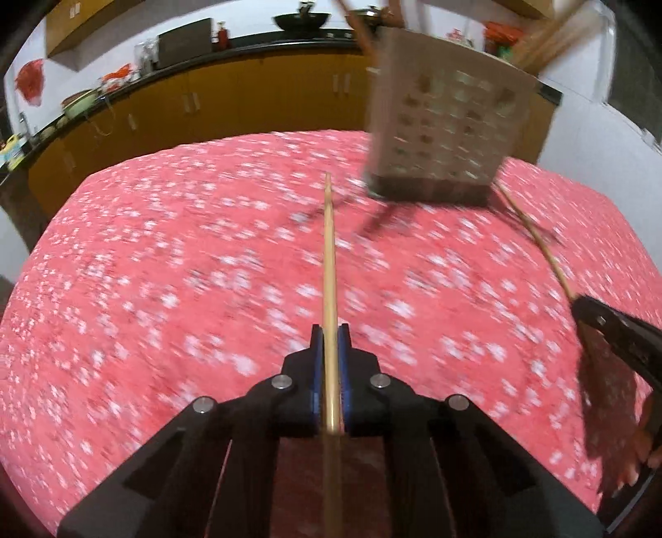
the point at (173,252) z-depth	16.8 cm
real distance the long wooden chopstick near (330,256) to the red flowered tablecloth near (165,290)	11.4 cm
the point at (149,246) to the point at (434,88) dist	24.7 cm
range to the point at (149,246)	17.1 cm
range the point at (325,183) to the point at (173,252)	14.0 cm
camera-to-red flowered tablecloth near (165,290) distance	14.6 cm
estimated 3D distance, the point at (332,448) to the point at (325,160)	25.1 cm
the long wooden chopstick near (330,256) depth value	14.9 cm
